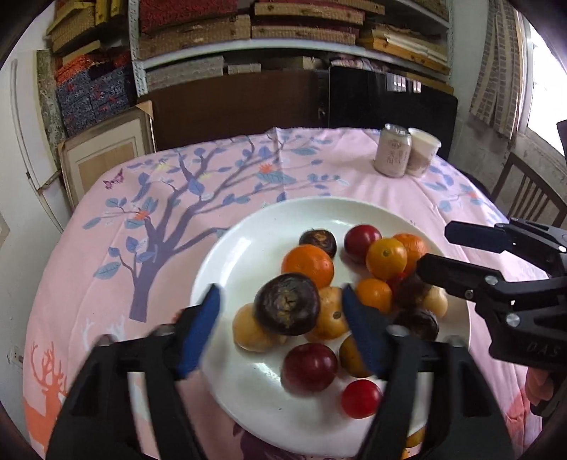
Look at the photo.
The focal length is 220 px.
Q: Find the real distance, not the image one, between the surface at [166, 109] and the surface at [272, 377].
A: 1.108 m
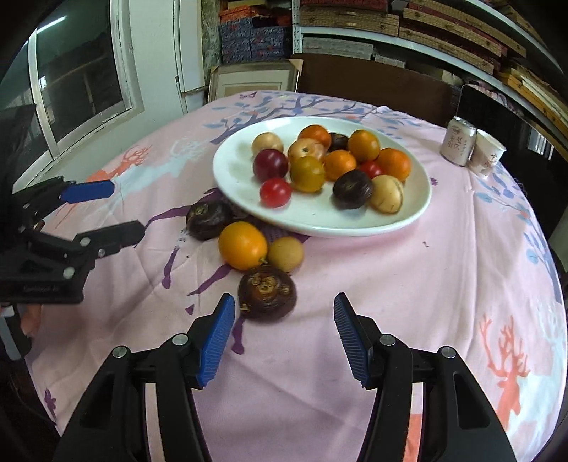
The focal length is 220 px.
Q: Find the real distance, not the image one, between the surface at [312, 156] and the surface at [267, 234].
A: 0.103 m
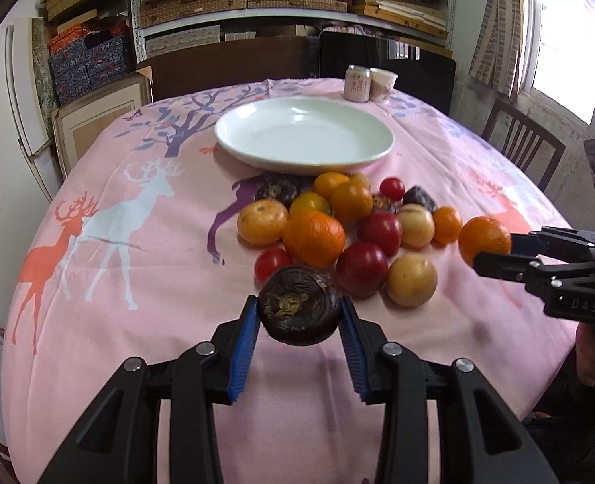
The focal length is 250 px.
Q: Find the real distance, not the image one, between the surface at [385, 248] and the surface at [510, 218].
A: 0.244 m
